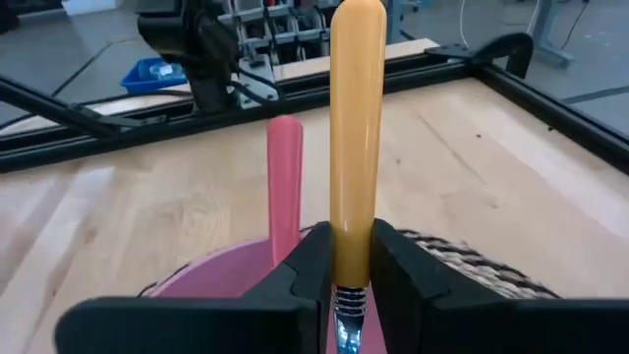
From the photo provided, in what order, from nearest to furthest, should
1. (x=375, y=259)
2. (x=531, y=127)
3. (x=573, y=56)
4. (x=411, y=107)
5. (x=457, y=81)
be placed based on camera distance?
(x=375, y=259) → (x=531, y=127) → (x=411, y=107) → (x=457, y=81) → (x=573, y=56)

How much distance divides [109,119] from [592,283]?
50.6 cm

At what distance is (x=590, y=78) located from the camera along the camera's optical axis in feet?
6.726

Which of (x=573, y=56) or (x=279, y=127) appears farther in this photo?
(x=573, y=56)

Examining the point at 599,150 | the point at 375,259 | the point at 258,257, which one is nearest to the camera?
the point at 375,259

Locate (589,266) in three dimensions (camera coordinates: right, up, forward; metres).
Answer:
(0.187, -0.060, 0.215)

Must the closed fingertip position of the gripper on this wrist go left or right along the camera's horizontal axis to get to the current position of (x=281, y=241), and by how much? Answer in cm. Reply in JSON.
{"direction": "left", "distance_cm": 2.8}

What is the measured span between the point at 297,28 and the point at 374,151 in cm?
195.1

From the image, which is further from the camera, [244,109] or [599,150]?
[244,109]

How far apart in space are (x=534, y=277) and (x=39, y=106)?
0.510m

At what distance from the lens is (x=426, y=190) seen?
0.949 feet

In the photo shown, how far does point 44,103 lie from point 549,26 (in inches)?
119.56

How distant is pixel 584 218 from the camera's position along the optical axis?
24.6cm

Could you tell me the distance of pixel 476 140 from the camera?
338 mm

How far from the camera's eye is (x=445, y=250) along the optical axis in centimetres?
23.0

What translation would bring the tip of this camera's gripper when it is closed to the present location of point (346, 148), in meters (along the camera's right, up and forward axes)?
(-0.001, 0.028, -0.005)

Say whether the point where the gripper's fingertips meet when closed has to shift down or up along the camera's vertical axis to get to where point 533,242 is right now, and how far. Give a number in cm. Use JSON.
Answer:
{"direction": "down", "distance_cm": 2.9}

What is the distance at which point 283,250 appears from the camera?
0.536 ft

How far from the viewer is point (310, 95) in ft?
1.397

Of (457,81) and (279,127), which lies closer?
(279,127)

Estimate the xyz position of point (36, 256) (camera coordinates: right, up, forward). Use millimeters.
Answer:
(-252, -70, 284)

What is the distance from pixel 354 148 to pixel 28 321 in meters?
0.286

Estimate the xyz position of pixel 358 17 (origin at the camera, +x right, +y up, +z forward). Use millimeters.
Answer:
(12, 45, 89)

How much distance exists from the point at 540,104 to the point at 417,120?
13.2 cm

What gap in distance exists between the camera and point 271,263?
6.65 inches

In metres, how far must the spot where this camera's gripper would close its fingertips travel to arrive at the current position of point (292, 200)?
0.061

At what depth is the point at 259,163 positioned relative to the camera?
35.3 centimetres
